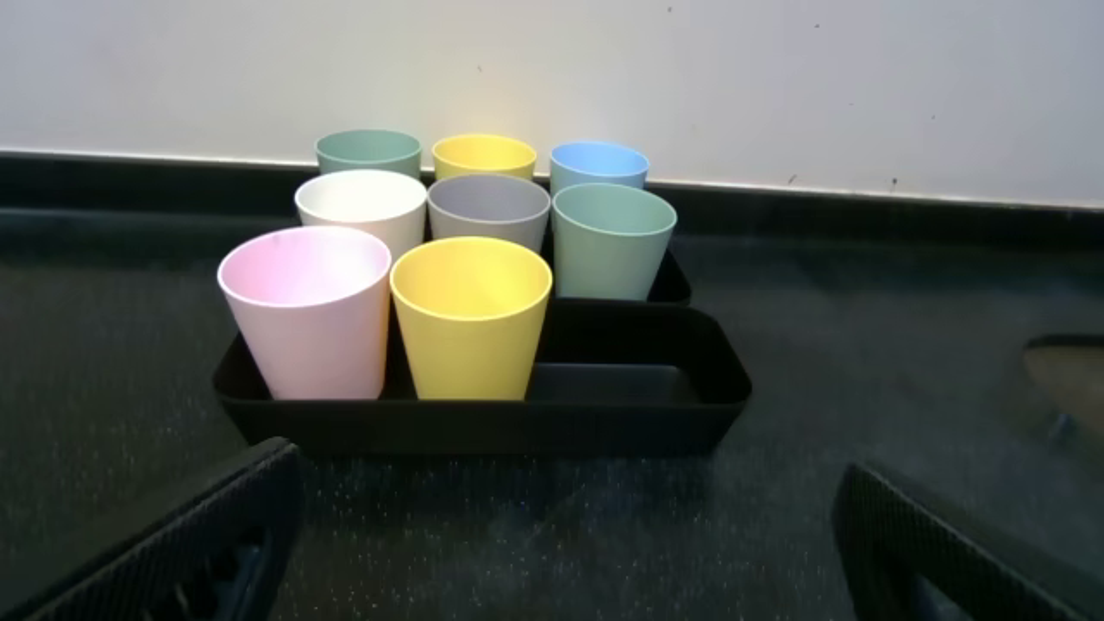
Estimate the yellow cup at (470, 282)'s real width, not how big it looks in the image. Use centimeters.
approx. 6.3 centimeters
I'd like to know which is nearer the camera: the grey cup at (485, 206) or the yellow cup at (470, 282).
the yellow cup
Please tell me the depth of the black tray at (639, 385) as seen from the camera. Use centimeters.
approx. 33.5 centimeters
